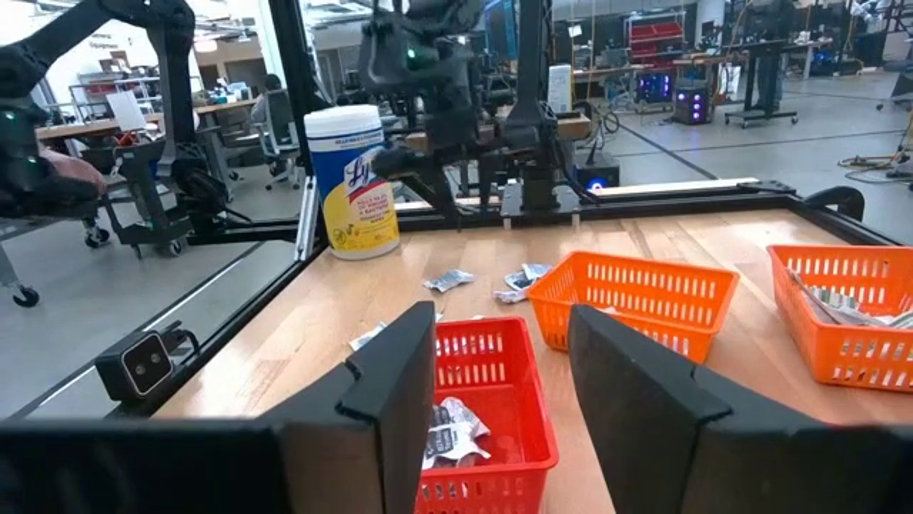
the red basket seen at (487,376) forward distance from tips along the approach axis: 24.1 centimetres
